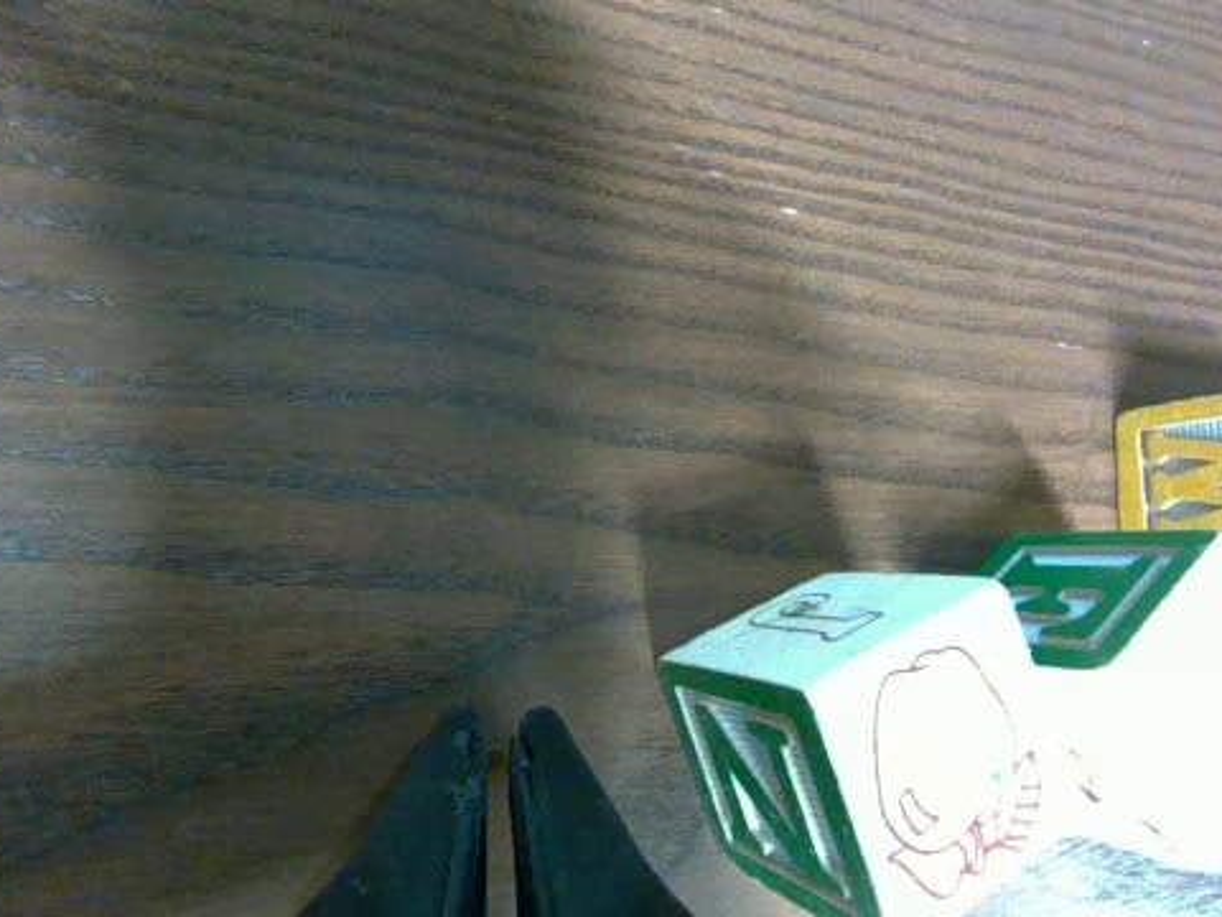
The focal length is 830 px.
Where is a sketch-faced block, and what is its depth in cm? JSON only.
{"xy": [856, 709], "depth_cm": 8.2}
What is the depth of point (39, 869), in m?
0.082
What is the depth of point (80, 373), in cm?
8.8
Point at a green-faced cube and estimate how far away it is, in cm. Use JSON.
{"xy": [1167, 676], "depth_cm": 9.8}
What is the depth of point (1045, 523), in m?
0.136
